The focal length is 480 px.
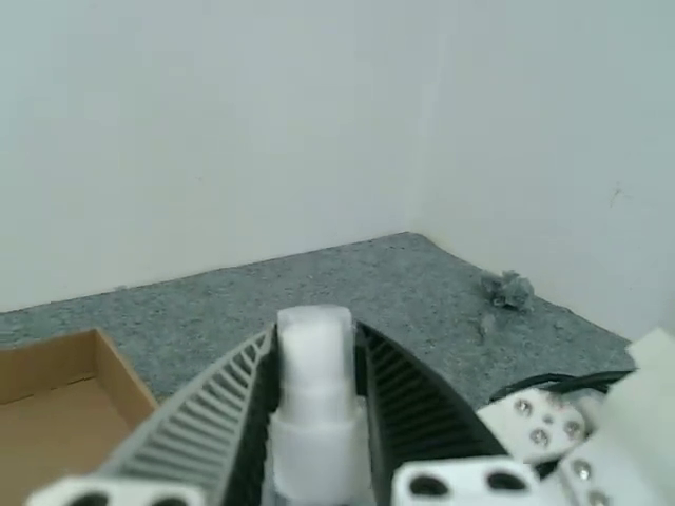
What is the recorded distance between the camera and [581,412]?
0.166 metres

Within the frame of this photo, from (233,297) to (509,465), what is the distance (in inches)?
20.64

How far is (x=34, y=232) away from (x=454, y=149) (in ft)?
2.048

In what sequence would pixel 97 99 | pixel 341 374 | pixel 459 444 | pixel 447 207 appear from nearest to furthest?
pixel 459 444 < pixel 341 374 < pixel 97 99 < pixel 447 207

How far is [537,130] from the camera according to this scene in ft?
2.288

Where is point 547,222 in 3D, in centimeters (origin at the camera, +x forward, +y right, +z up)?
(71.3, 31.7, 4.8)

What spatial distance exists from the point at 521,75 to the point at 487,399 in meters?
0.478

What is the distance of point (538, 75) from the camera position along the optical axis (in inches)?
26.78

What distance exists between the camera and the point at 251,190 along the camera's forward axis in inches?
24.86

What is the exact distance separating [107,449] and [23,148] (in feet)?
0.931

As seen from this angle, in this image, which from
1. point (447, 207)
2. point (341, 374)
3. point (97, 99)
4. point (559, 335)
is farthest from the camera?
point (447, 207)

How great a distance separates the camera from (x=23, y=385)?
14.68 inches

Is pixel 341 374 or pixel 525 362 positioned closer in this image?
pixel 341 374

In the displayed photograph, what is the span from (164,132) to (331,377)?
0.475 m

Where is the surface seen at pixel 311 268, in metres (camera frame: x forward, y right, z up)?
(0.689, -0.035, -0.019)

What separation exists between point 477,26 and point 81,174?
60.2 centimetres

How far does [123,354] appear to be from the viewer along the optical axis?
449mm

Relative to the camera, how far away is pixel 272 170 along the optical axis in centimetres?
64.2

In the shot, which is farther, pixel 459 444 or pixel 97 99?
pixel 97 99

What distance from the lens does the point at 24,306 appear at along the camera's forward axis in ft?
1.630

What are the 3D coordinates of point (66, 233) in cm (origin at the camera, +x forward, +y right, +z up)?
(49.7, -28.0, 2.3)

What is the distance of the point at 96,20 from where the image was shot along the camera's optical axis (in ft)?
1.425
